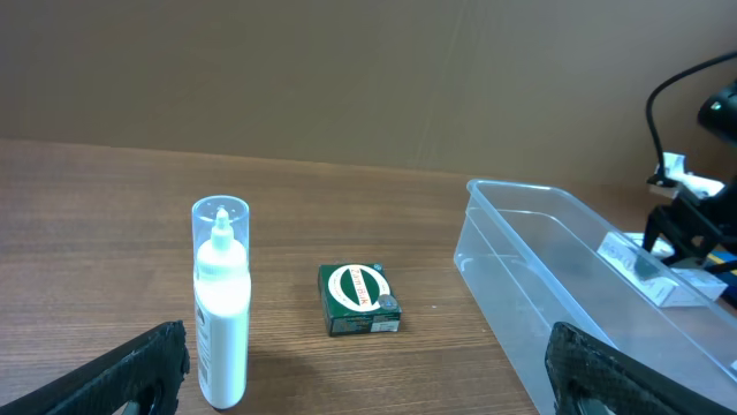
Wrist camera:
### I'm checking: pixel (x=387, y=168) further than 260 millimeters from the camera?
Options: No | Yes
Yes

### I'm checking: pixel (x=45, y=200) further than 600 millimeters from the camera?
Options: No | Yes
No

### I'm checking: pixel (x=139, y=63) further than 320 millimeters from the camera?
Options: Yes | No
Yes

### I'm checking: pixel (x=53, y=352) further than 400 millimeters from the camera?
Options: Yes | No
No

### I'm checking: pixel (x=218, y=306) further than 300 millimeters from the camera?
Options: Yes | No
No

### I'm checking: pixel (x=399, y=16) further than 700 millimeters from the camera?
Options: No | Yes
No

